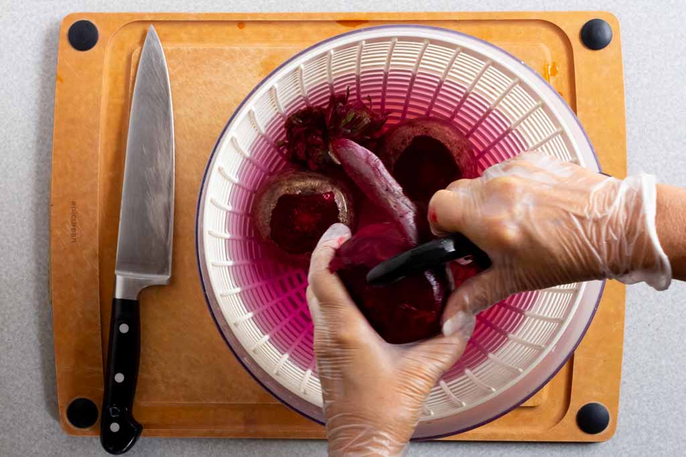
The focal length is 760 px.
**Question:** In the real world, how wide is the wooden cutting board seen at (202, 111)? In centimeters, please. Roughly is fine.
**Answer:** 32 cm

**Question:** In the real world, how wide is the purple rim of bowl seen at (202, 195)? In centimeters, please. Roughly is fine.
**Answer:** 28 cm

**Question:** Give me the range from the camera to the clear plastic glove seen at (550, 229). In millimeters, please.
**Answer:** 432 mm

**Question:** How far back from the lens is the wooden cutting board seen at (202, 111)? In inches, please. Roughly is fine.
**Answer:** 23 in

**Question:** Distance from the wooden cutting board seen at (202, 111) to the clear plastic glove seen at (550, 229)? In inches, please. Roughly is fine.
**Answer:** 11 in

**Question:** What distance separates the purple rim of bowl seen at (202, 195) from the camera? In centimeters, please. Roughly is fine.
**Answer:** 50 cm

